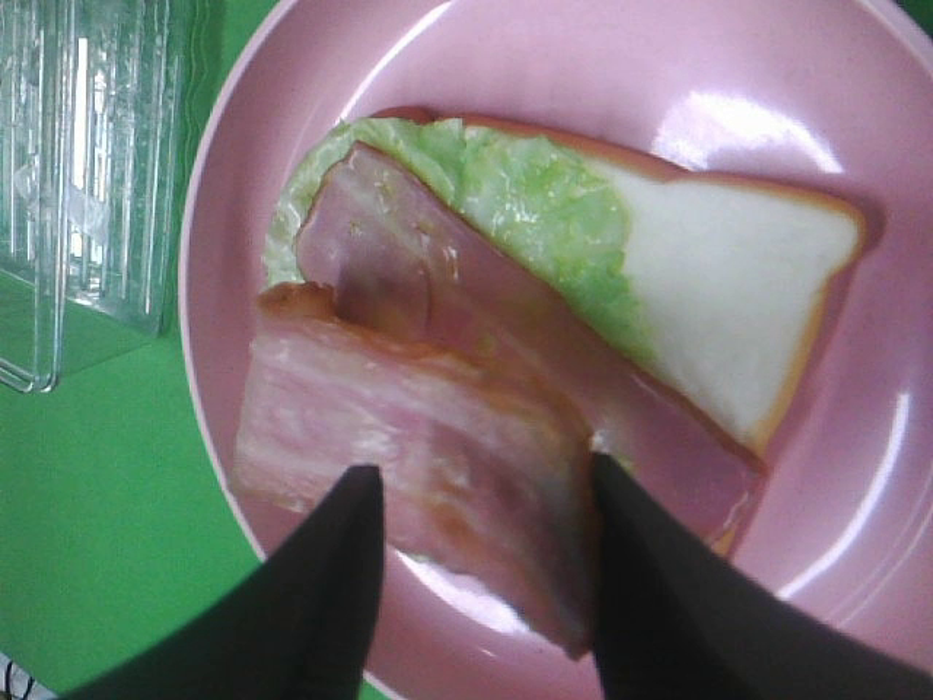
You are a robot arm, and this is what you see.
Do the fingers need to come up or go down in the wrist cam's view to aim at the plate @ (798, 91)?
up

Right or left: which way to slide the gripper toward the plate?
right

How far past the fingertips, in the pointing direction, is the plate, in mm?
60

